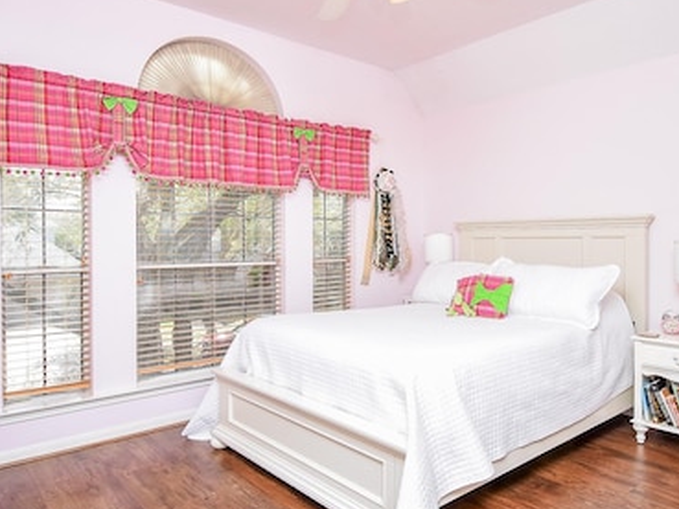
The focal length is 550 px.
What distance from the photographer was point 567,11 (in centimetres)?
335

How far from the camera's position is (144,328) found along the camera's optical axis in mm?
3715

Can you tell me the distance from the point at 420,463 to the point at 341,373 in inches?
22.9

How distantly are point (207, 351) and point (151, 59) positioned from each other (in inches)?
76.3

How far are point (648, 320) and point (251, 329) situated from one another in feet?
8.18

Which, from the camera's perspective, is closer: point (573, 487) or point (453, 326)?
point (573, 487)

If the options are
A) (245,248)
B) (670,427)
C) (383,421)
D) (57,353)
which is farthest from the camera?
(245,248)

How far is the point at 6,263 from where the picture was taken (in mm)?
3302

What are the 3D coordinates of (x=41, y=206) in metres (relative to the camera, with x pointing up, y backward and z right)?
(0.27, -3.39, -1.63)

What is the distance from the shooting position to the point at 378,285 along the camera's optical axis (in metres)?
4.72

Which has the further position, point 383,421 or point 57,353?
point 57,353

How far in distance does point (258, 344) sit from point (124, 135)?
1508 millimetres

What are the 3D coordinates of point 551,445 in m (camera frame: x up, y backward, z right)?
(-0.98, -2.70, 1.08)

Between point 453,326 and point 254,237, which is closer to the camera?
point 453,326

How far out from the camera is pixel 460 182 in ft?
15.4

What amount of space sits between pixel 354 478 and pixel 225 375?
1.18 m

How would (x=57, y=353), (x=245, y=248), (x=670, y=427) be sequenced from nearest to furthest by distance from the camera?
(x=670, y=427), (x=57, y=353), (x=245, y=248)

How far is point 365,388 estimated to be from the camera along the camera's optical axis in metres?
2.35

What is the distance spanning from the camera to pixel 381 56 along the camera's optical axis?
4439 millimetres

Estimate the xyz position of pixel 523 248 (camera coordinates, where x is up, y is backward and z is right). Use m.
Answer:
(0.04, -4.08, 1.42)

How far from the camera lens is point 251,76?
163 inches

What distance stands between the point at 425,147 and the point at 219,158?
2.03m

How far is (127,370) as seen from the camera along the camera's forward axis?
3611 millimetres
